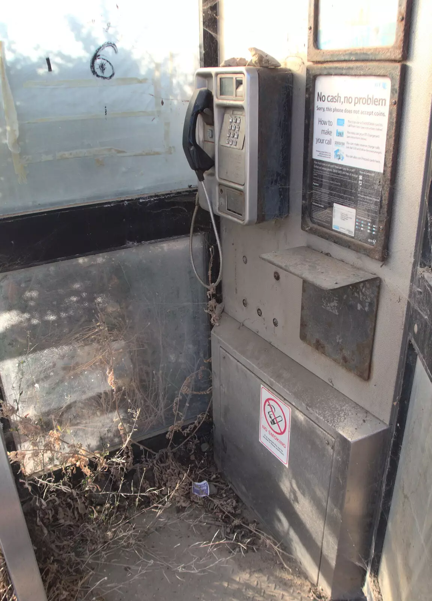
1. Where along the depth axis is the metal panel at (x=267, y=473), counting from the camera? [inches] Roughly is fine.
76
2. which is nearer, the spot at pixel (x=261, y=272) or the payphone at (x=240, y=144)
payphone at (x=240, y=144)
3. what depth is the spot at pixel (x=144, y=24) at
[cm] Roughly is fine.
175
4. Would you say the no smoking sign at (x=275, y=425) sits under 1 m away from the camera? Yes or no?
No.
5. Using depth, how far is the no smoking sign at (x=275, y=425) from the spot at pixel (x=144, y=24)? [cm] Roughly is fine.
98
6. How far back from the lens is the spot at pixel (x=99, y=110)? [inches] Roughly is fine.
69
